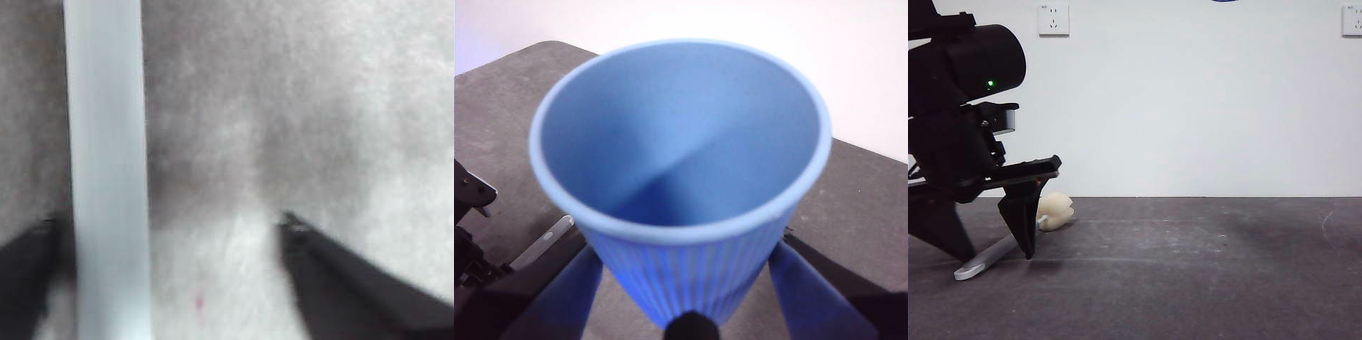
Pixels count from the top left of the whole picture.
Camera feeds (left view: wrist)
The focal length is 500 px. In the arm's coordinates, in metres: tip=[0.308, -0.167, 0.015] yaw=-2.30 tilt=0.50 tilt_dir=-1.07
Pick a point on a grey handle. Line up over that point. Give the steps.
Grey handle: at (104, 141)
Spot straight below the gripper: (166, 228)
Error right in the image ≈ -0.018 m
Error up in the image ≈ 0.023 m
Image right, in the arm's axes = (cos(yaw), sin(yaw)) = (cos(-2.30), sin(-2.30)) = (-0.666, -0.746)
Image up, in the arm's axes = (-sin(yaw), cos(yaw)) = (0.746, -0.666)
Move = error right × image right + error up × image up = -0.018 × (-0.666, -0.746) + 0.023 × (0.746, -0.666) = (0.029, -0.002) m
Target = tip + move = (0.308, -0.167) + (0.029, -0.002) = (0.337, -0.169) m
Distance to move = √(0.029² + (-0.002)²) = 0.029 m
Lined up before the move (within 0.02 m)? 0.029 ≥ 0.02, so no
